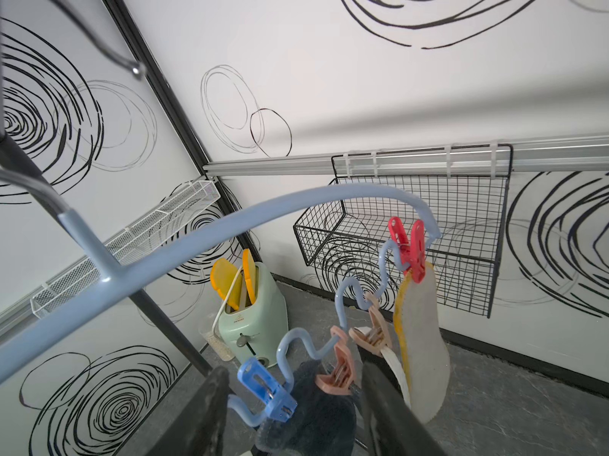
Query: What's the distance between the spot at pixel [493, 47] and the spot at pixel [35, 305]?
A) 84 centimeters
B) 43 centimeters
Result: A) 84 centimeters
Query: Estimate the true distance between the spot at pixel [175, 220] and the spot at pixel [286, 34].
A) 18 centimeters
B) 80 centimeters
C) 49 centimeters
D) 29 centimeters
Result: C) 49 centimeters
Query: How far off is the spot at pixel [16, 361] from whoever took this picture?
A) 13 centimeters
B) 25 centimeters
C) 7 centimeters
Result: C) 7 centimeters
Query: For the spot at pixel [35, 305] and the spot at pixel [464, 171], how much farther from the camera is the first?
A) 12 centimeters
B) 8 centimeters
Result: A) 12 centimeters
